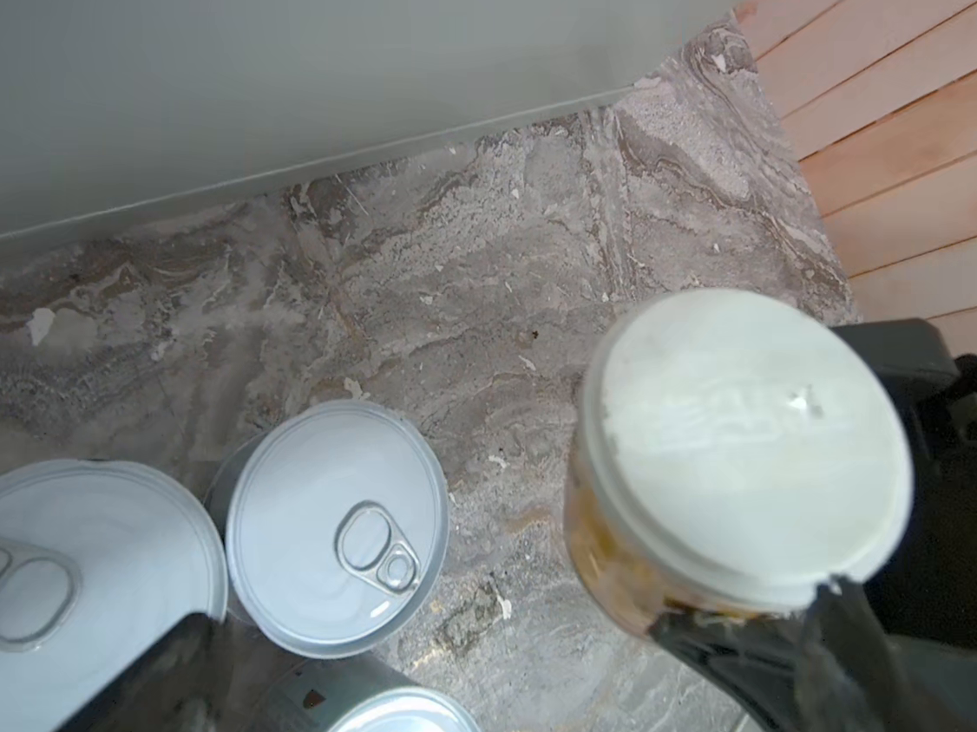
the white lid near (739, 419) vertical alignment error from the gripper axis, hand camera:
1.4cm up
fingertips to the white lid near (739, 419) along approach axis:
3.6cm
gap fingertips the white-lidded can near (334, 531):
11.6cm
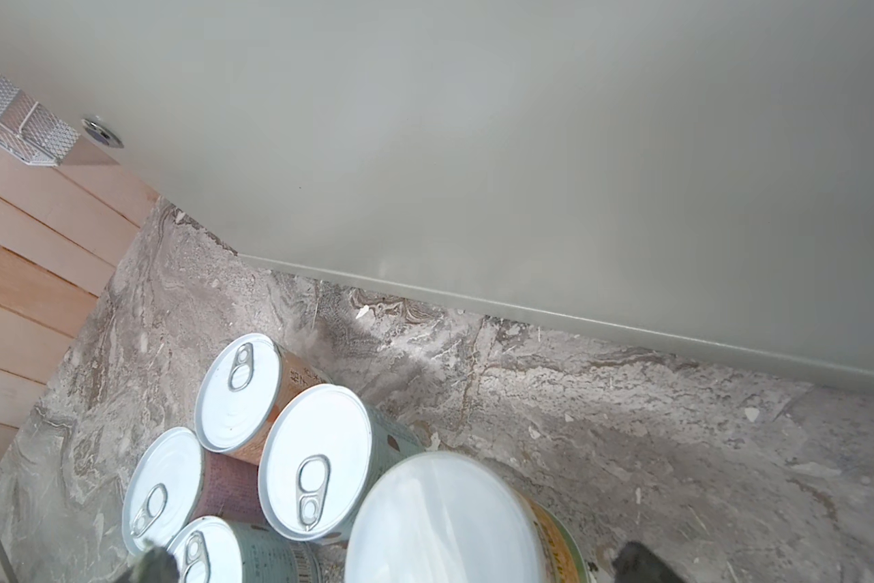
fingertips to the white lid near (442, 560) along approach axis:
4.2cm
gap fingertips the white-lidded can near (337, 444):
14.4cm
